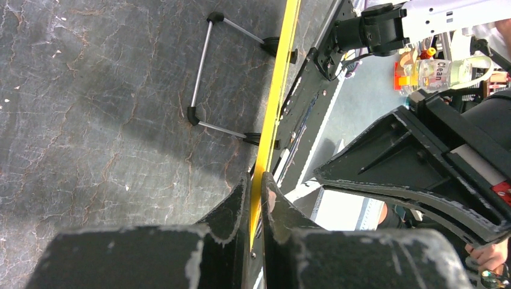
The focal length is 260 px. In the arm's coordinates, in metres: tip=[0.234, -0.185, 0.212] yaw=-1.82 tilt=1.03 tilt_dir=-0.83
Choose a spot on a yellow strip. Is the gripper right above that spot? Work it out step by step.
Yellow strip: at (275, 99)
Spot straight below the gripper: (138, 151)
Error right in the picture ≈ 0.012 m
Error up in the picture ≈ 0.045 m
Picture right, in the arm's axes = (cos(yaw), sin(yaw)) = (cos(-1.82), sin(-1.82)) = (-0.247, -0.969)
Picture up, in the arm's axes = (-sin(yaw), cos(yaw)) = (0.969, -0.247)
Move = error right × picture right + error up × picture up = 0.012 × (-0.247, -0.969) + 0.045 × (0.969, -0.247) = (0.041, -0.023) m
New position = tip + move = (0.234, -0.185) + (0.041, -0.023) = (0.275, -0.208) m
Distance to move = √(0.041² + (-0.023)²) = 0.047 m
Lined up (within 0.02 m)? 0.047 ≥ 0.02, so no
